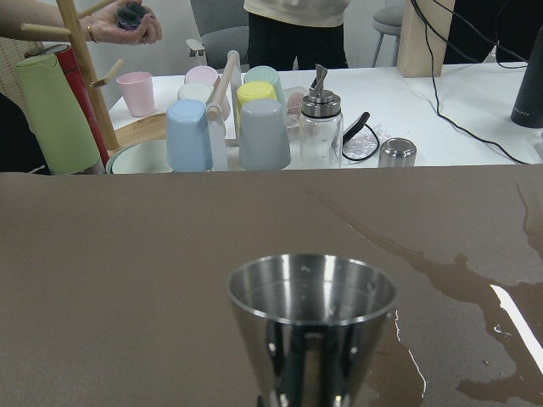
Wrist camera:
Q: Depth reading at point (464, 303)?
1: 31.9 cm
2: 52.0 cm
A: 1
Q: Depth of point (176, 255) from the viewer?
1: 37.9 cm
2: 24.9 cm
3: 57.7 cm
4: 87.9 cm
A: 1
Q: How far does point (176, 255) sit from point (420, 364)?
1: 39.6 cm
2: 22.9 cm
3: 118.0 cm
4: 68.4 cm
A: 2
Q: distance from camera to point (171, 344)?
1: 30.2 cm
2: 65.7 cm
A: 1
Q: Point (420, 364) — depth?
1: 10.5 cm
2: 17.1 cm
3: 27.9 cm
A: 3
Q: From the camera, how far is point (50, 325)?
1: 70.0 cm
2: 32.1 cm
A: 2
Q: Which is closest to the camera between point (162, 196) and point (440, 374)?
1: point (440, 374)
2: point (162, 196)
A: 1
